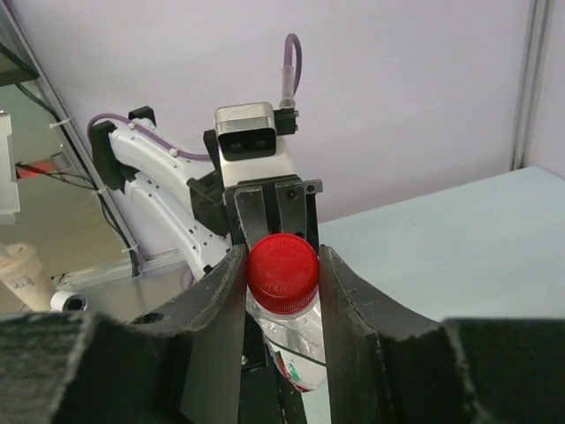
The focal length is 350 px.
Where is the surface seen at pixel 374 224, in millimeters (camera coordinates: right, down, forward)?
(208, 25, 812)

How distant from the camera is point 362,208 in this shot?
3.072 ft

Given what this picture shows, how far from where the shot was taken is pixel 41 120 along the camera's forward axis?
0.663 metres

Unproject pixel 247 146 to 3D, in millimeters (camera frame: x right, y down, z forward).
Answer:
(-29, -50, 254)

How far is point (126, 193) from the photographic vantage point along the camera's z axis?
553 millimetres

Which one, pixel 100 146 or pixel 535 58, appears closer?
pixel 100 146

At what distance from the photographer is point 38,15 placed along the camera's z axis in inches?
23.88

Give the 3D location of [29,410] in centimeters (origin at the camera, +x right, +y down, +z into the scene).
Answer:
(-2.2, 1.7, 2.9)

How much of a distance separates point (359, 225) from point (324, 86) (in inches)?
12.93

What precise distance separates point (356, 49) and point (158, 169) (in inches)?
20.02

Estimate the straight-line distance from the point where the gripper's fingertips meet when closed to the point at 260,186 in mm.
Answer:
115

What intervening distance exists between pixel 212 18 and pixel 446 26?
0.492 meters

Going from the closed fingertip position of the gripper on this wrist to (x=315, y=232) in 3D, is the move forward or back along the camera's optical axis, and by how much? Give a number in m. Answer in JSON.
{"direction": "forward", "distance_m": 0.134}

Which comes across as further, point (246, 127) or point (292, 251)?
point (246, 127)

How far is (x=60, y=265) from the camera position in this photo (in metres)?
0.964

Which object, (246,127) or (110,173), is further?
(110,173)

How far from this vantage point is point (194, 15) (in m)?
0.645

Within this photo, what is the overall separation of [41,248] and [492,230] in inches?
48.26

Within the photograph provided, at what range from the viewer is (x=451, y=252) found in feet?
2.223

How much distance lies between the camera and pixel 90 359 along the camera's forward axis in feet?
0.118

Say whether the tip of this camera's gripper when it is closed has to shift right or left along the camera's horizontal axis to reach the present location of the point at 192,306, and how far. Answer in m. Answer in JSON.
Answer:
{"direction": "left", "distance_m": 0.021}

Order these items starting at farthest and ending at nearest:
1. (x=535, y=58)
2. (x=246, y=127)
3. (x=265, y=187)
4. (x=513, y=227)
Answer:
(x=535, y=58) > (x=513, y=227) > (x=265, y=187) > (x=246, y=127)

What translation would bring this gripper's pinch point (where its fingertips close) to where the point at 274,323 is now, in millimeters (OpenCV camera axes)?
(-6, 50, 61)

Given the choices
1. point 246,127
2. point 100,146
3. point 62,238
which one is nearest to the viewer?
point 246,127

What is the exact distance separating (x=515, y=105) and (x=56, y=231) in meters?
1.333

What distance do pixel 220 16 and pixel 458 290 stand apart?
0.665 m

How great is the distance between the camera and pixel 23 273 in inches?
28.08
